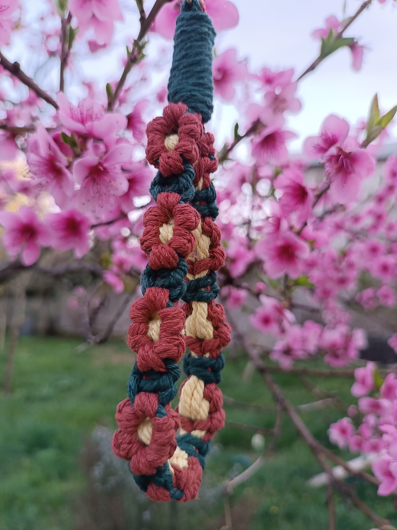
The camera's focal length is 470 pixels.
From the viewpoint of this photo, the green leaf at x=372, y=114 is 9.3 in away.
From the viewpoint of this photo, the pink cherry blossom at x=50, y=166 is 9.0 in away.
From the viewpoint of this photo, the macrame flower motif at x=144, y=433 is 5.7 in away.
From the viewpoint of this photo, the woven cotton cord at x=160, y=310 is 5.8 in away.
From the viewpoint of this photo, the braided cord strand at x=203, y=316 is 6.7 in away.
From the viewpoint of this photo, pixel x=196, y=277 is 6.7 in away.
